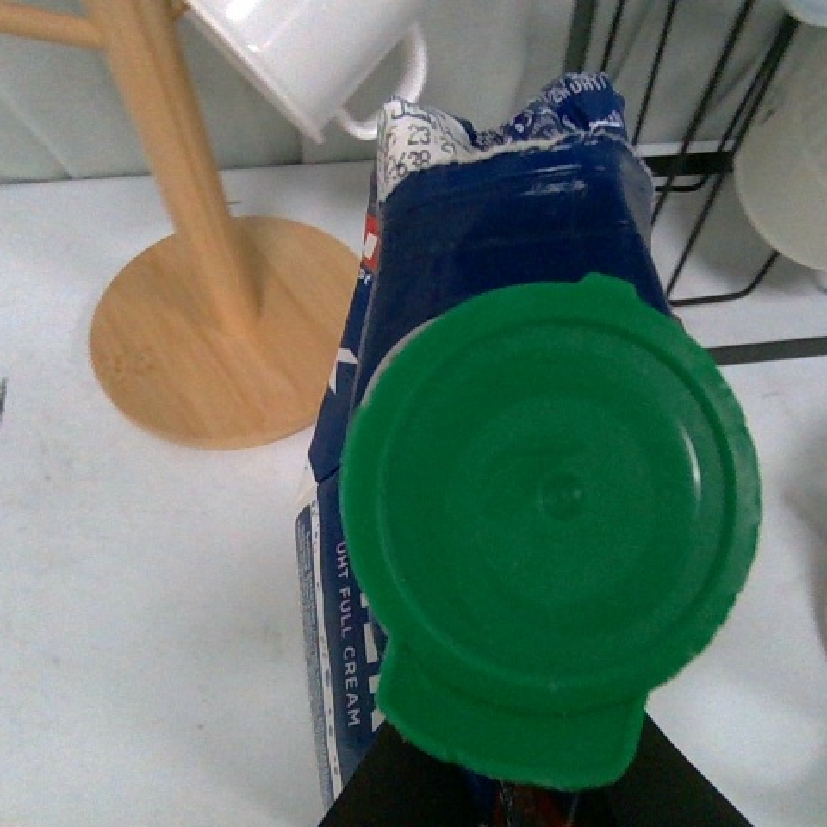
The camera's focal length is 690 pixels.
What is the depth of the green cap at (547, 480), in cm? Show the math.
Actual size: about 4.1 cm
Edge pixels: (515, 286), (598, 784)
Size in the image = sqrt((598 - 515)^2 + (784 - 286)^2) = 505 px
Depth = focal length * actual size / size in the image = 690 * 4.1 / 505 = 5.6 cm
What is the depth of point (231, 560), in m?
0.256
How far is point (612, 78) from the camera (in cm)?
31.1
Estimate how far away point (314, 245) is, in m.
0.323
